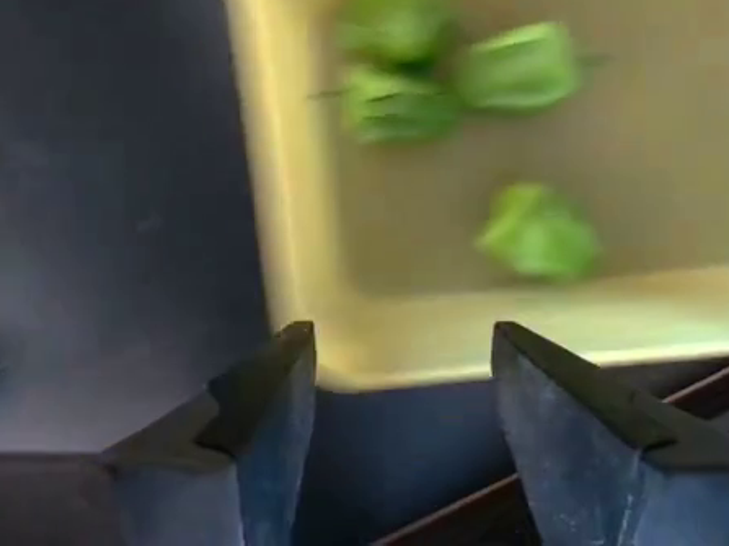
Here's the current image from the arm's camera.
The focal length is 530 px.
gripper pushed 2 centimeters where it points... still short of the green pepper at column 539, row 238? yep
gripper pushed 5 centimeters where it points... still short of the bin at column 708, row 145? yep
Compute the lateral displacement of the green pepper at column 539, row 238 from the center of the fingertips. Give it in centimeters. 4.2 to the right
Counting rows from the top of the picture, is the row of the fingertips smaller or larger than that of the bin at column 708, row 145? larger
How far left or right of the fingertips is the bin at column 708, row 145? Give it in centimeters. 10.3 to the right
